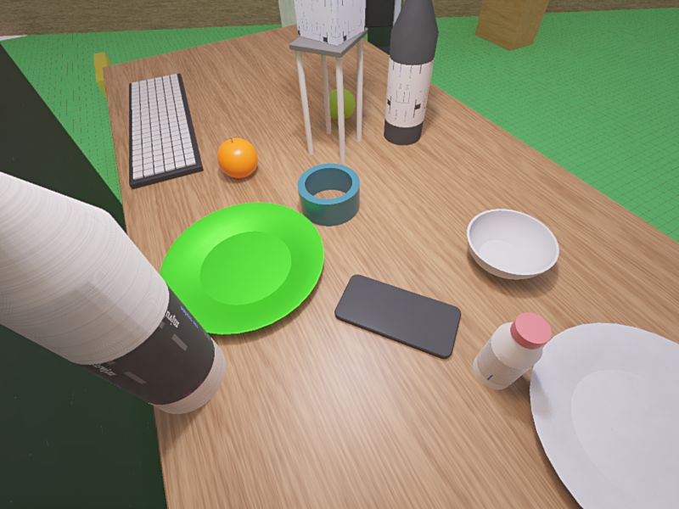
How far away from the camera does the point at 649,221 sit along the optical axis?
146.7 cm

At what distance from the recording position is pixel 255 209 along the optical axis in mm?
540

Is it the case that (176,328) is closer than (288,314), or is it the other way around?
(176,328)

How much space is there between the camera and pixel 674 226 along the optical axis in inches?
56.82

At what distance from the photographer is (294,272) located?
18.54 inches

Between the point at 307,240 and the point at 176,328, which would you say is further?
the point at 307,240

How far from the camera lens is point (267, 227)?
0.53 meters

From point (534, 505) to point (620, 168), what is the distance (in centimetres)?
199.2

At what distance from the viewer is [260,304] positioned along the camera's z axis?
1.449 feet

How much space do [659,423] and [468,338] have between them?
0.20 meters

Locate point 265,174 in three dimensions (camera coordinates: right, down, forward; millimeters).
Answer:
(-139, -151, 622)

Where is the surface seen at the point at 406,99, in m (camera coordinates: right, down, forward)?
(0.118, -0.275, 0.588)

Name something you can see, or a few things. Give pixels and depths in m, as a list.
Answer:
- phone [400, 316]: 0.421 m
- bowl [511, 243]: 0.491 m
- bottle [512, 350]: 0.308 m

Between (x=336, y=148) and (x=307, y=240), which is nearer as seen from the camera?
(x=307, y=240)

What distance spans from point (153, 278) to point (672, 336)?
0.57 m

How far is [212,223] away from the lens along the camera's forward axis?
526 millimetres

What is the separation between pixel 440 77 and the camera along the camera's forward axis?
2382mm

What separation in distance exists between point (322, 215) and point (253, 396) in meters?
0.27
